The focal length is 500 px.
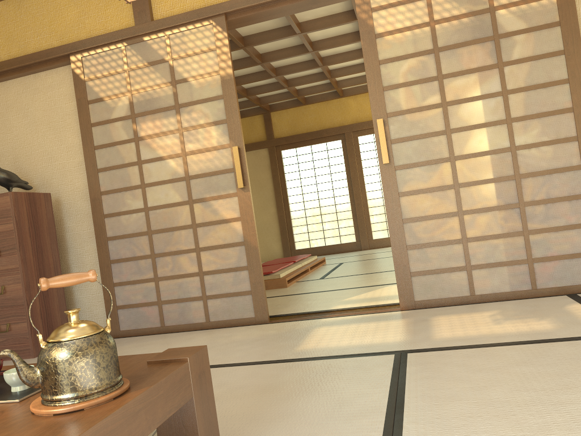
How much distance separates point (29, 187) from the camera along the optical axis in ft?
13.3

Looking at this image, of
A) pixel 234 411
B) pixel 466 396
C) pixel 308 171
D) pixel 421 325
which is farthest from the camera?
pixel 308 171

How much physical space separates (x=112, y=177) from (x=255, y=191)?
607 cm

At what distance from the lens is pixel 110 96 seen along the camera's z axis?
154 inches

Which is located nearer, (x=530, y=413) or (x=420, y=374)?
(x=530, y=413)

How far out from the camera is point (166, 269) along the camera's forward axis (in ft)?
12.5

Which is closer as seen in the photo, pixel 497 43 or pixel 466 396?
pixel 466 396

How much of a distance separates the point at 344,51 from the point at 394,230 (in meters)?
4.59

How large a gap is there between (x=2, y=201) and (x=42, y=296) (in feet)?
2.43

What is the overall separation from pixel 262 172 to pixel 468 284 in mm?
6951

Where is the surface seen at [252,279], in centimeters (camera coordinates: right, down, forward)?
(-28, 45, 365)

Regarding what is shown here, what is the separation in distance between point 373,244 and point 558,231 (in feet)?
20.5

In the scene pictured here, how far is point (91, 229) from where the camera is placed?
409cm

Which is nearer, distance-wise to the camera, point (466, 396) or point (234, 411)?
point (466, 396)

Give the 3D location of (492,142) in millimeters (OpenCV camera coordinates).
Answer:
(1302, -484, 3238)

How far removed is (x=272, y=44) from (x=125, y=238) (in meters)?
3.75

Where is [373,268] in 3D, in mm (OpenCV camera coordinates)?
(1014, 612, 6137)

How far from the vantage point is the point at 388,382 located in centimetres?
199

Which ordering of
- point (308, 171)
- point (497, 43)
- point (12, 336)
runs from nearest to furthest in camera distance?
point (497, 43) < point (12, 336) < point (308, 171)

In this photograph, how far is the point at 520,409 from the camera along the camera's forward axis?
1.57 meters

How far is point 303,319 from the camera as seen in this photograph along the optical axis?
3.53 metres

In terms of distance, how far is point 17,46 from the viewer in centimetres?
422

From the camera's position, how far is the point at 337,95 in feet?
30.9
